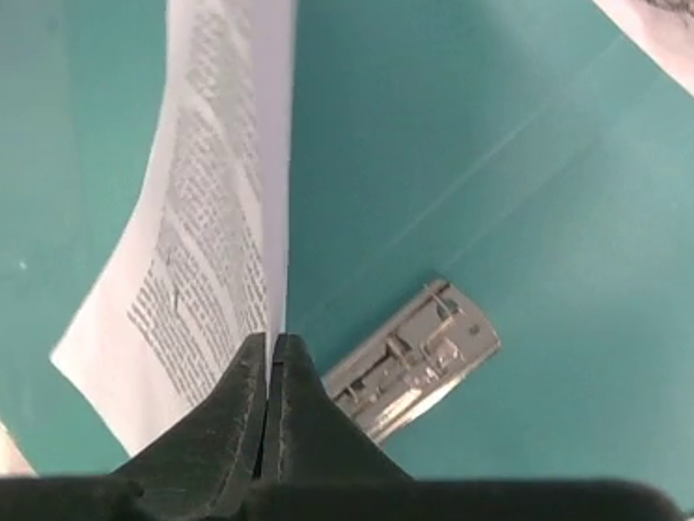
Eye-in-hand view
[INFO] point (51, 189) depth beyond point (597, 512) (millimetres): 296
[INFO] depth margin point (418, 387) over point (297, 359) (millimetres): 156
[INFO] nearer item, point (41, 256) vs point (495, 34): point (495, 34)
[INFO] point (642, 21) range from camera (millimetres): 265
